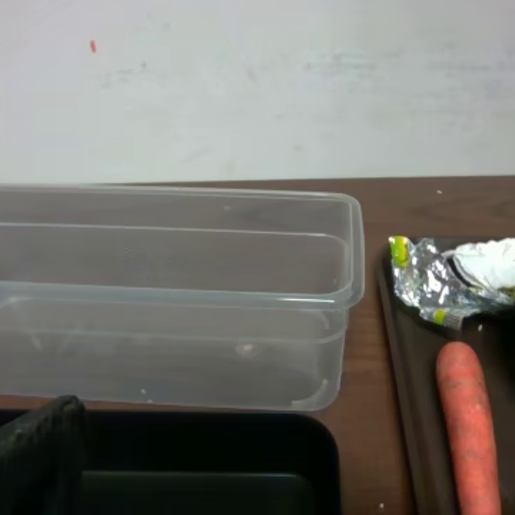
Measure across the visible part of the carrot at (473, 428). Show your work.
True span ≈ 2.5 cm
Opposite edges: (447, 433), (491, 425)
Apparent span = √((491 - 447)² + (433 - 425)²) = 45 px
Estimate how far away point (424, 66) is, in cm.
55.0
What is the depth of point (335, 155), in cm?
60.4
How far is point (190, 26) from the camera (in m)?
0.515
